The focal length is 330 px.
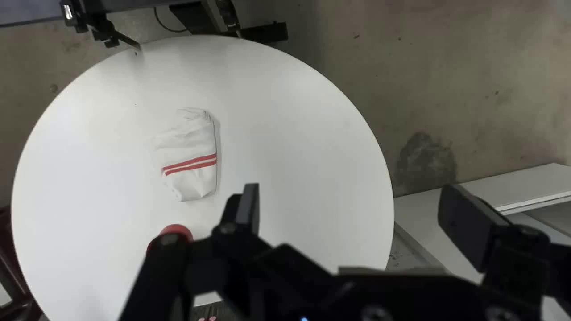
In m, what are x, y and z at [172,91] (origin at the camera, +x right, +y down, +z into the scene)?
(-0.250, -0.155, 0.721)

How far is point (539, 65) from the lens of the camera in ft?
4.723

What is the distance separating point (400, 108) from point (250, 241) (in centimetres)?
145.7

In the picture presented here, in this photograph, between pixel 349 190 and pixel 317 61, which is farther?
pixel 317 61

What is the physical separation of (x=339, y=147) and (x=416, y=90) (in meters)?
0.849

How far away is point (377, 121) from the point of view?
145.1cm

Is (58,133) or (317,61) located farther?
(317,61)

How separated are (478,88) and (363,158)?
3.264ft

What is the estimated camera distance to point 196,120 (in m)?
0.724

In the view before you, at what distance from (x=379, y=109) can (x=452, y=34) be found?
42.9cm

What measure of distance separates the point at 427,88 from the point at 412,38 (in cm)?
22.4

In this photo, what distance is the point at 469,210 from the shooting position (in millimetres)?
138

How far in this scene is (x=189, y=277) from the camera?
0.100 metres

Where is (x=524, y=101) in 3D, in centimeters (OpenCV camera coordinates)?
(106.8, -27.1, 146.8)

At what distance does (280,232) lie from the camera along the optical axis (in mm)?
803

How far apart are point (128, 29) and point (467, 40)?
140.8cm

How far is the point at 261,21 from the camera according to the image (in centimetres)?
133.2

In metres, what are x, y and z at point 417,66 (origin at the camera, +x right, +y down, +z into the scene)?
(0.564, -0.411, 1.411)

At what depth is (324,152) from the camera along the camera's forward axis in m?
0.768

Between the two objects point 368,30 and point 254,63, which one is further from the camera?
point 368,30

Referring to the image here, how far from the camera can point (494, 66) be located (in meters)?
1.427
